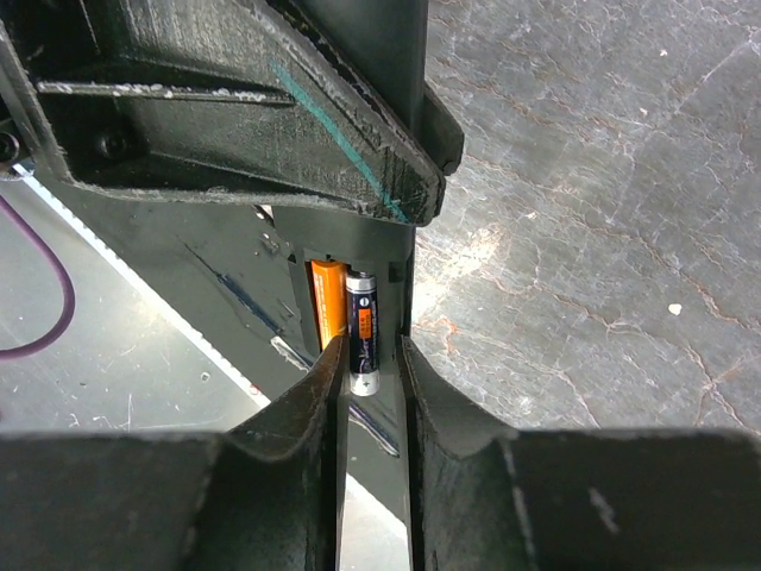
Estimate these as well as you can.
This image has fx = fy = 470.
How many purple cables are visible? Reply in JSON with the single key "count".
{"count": 1}
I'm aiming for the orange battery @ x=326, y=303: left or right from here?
Left.
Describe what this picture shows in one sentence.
A close-up view past black gripper fingers shows an orange battery and a dark one side by side in a black holder, above a grey veined surface.
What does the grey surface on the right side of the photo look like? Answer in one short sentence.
It is a grey, stone-like surface covered in fine, crack-like veins.
